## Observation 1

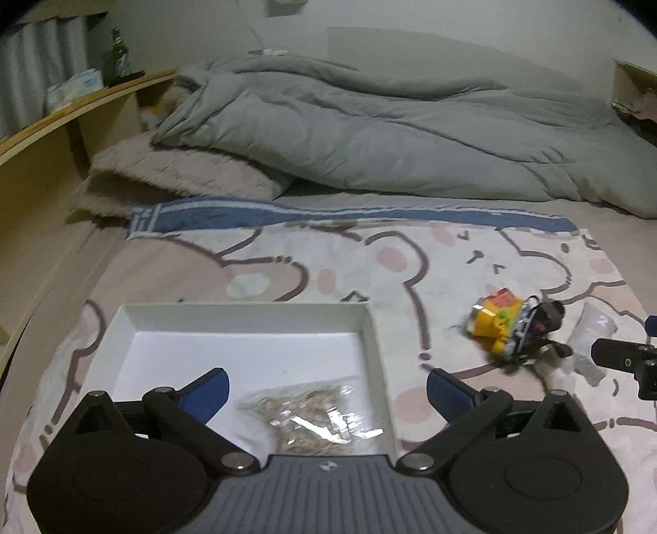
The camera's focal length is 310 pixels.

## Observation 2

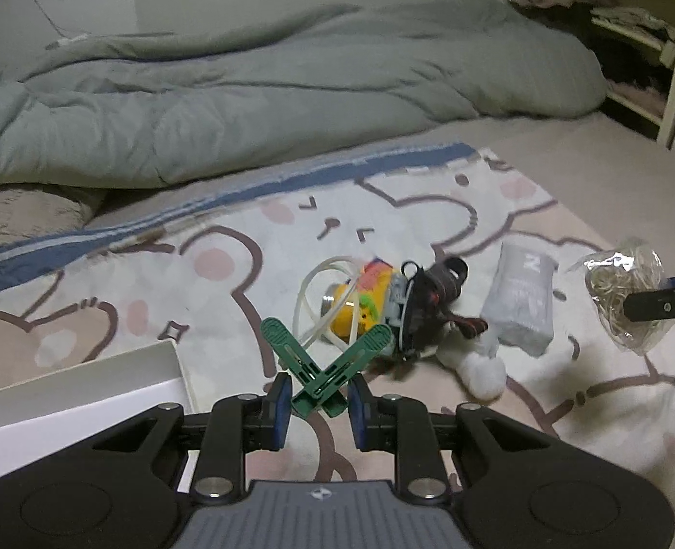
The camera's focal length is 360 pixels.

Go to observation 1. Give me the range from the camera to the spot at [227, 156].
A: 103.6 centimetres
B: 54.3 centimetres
B: 54.3 centimetres
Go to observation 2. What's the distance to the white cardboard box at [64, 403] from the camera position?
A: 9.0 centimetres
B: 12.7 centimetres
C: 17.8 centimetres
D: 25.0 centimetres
D: 25.0 centimetres
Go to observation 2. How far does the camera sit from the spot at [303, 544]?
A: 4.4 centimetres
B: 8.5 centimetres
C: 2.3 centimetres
A: 4.4 centimetres
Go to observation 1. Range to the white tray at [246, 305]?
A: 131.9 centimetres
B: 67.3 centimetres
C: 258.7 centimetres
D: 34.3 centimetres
D: 34.3 centimetres
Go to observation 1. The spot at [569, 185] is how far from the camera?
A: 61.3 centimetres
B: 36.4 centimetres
A: 61.3 centimetres
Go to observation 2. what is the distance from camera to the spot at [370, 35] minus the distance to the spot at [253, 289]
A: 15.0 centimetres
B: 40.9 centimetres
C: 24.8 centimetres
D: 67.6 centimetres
B: 40.9 centimetres
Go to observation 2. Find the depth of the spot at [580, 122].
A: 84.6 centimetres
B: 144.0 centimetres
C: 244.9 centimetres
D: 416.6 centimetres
A: 84.6 centimetres
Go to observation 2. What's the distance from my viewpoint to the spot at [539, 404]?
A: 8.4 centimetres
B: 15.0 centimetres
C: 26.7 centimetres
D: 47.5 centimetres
C: 26.7 centimetres
